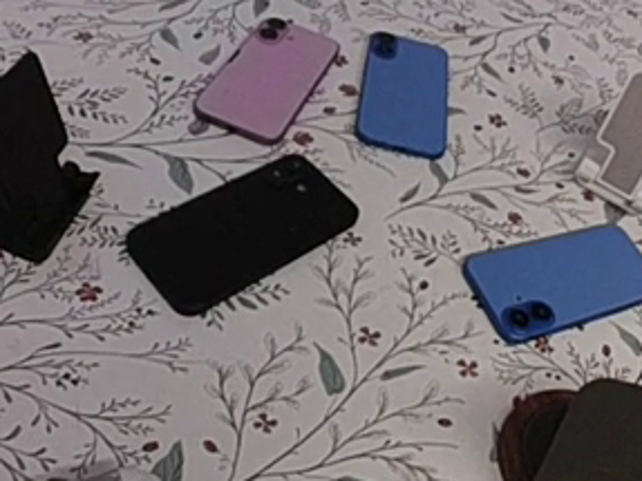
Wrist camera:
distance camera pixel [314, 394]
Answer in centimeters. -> 42.3
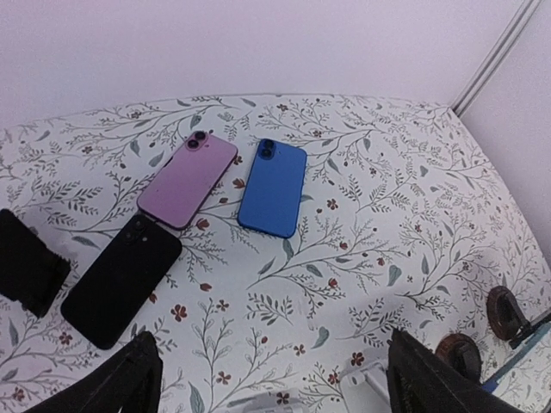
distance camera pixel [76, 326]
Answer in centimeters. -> 23.1
